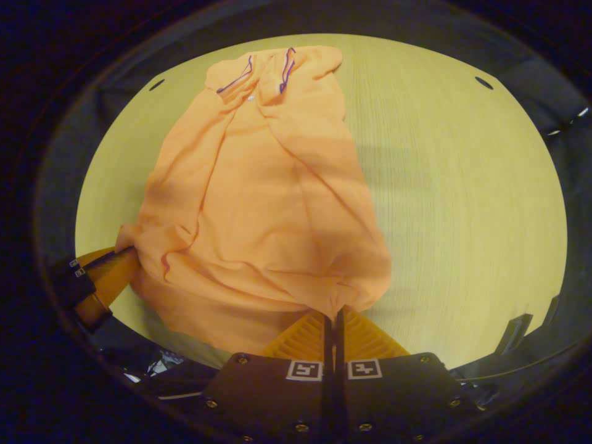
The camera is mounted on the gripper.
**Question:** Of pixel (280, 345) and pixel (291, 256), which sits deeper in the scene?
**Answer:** pixel (291, 256)

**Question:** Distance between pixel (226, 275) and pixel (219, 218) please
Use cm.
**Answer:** 6.0

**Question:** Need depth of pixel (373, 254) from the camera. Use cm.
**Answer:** 15.1

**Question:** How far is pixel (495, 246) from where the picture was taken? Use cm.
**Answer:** 13.4

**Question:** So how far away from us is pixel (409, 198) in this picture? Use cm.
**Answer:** 16.4

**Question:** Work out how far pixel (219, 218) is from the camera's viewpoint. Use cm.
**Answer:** 18.3

